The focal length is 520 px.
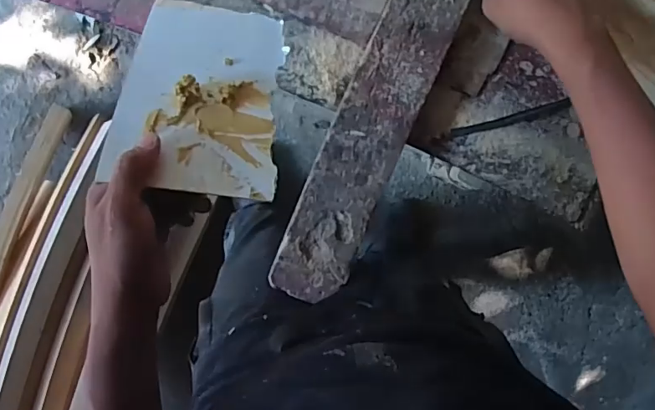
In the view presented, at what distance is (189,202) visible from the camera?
0.375 metres

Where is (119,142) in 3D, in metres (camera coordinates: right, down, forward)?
(-0.159, -0.049, 0.368)

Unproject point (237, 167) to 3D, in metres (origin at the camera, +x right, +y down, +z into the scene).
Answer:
(-0.066, -0.028, 0.376)

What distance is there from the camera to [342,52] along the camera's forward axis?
1.926 feet

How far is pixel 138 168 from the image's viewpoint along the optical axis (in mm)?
341

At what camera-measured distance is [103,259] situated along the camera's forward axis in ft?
1.076

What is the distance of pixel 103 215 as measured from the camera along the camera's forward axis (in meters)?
0.326

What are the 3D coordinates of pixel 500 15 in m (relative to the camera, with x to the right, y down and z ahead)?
(0.141, -0.162, 0.395)

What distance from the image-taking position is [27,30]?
46.51 inches

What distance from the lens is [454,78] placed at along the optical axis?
1.962 feet

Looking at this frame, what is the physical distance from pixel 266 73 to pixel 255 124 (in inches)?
1.97

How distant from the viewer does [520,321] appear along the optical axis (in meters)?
1.480

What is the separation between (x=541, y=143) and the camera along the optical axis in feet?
2.017
